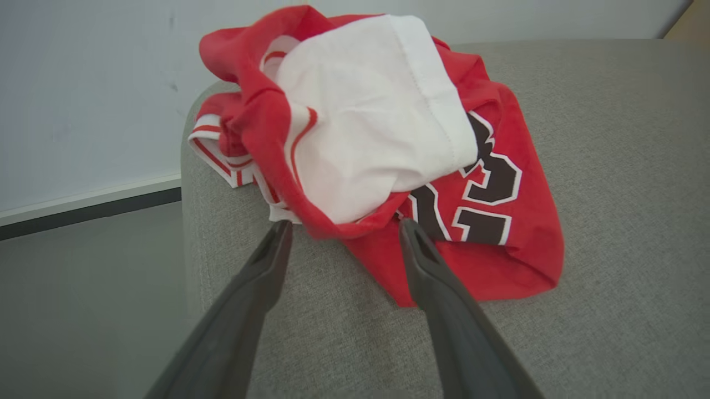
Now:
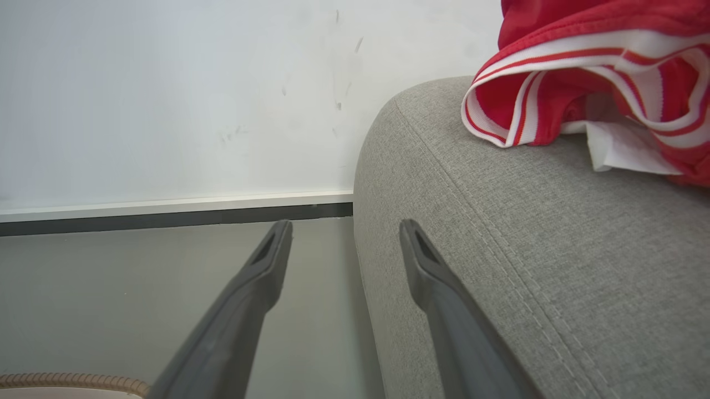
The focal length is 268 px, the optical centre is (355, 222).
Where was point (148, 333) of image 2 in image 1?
[63, 323]
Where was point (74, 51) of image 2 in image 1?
out of view
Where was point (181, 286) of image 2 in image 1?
[86, 274]
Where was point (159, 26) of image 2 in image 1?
out of view
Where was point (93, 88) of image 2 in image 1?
out of view
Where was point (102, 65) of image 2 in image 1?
out of view
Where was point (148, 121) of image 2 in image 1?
out of view
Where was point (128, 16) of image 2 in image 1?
out of view
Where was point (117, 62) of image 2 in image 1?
out of view
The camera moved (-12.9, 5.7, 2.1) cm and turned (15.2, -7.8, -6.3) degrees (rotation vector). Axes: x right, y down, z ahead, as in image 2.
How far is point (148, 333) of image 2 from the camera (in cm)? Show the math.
Match in image 1: (63, 323)
Lens distortion: too large to triangulate
Depth ≈ 40.5 cm
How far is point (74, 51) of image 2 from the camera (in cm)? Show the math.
Match in image 1: out of view, so can't triangulate
Depth ≈ 35.0 cm
